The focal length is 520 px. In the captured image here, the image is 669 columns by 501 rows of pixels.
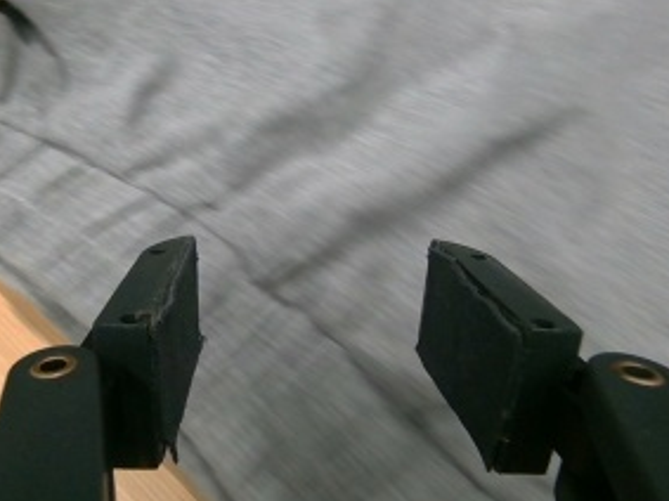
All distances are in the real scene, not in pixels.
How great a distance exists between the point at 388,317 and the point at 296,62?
0.121 meters

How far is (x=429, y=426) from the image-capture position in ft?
0.434

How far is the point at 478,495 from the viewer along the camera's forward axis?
123 mm

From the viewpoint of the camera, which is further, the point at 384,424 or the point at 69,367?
the point at 384,424

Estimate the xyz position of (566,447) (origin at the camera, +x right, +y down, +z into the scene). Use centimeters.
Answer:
(3.2, 2.7, 7.5)

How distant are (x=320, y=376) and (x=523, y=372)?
0.073 meters

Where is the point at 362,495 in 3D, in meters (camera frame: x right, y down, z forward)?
(0.006, 0.058, 0.122)

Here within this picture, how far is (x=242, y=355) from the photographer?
5.54 inches

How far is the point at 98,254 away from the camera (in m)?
0.160

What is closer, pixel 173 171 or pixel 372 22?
pixel 173 171

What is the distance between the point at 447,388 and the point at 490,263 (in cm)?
2.3

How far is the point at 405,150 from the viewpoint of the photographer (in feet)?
0.620

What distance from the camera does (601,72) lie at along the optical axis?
0.710ft

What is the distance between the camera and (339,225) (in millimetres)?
169

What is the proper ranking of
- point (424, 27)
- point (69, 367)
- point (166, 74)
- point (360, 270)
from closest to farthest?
point (69, 367) < point (360, 270) < point (166, 74) < point (424, 27)

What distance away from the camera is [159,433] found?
7.1 centimetres

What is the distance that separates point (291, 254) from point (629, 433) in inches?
4.44
